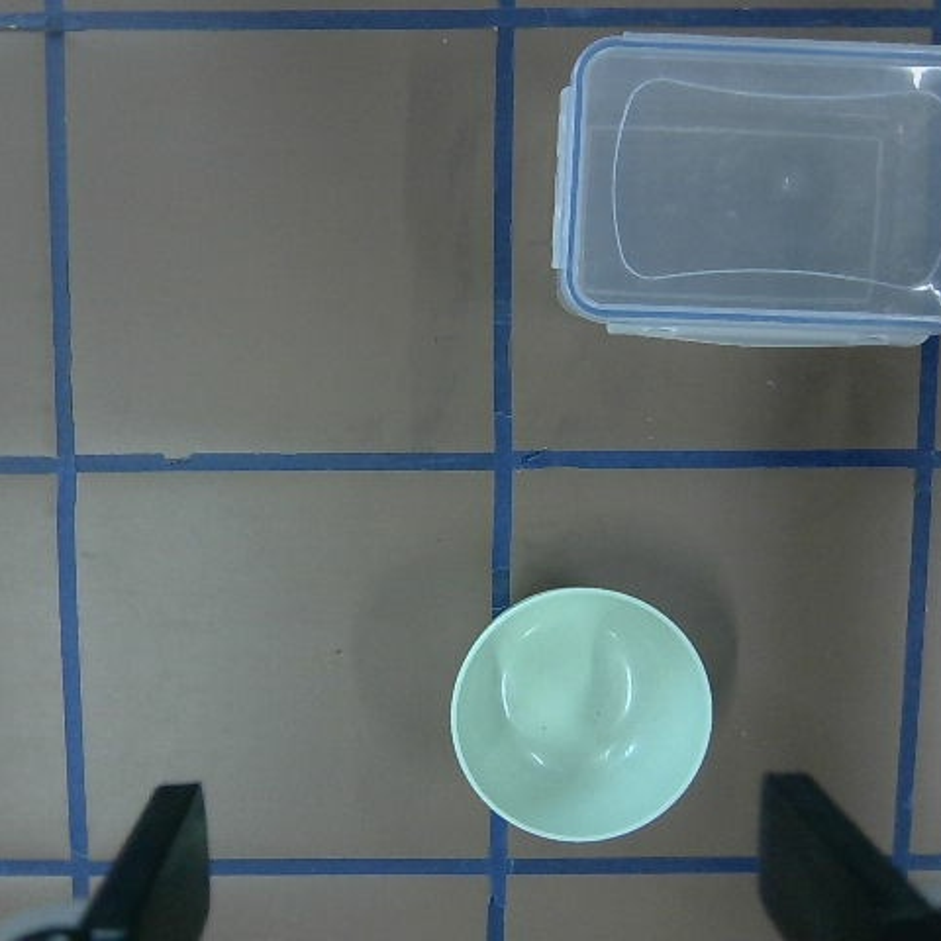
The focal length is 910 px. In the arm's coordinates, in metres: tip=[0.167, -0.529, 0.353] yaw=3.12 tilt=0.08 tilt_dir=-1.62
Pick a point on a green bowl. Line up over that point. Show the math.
Green bowl: at (583, 691)
Going straight down, the gripper lands at: (432, 552)
Offset right in the image ≈ 0.085 m
Offset up in the image ≈ -0.081 m
Image right, in the arm's axes = (cos(yaw), sin(yaw)) = (cos(3.12), sin(3.12)) = (-1.000, 0.022)
Image up, in the arm's axes = (-sin(yaw), cos(yaw)) = (-0.022, -1.000)
Move = offset right × image right + offset up × image up = 0.085 × (-1.000, 0.022) + (-0.081) × (-0.022, -1.000) = (-0.083, 0.083) m
Target = tip + move = (0.167, -0.529) + (-0.083, 0.083) = (0.084, -0.446) m
Distance to move = √((-0.083)² + 0.083²) = 0.117 m
Lined up before the move (within 0.02 m)? 0.117 ≥ 0.02, so no
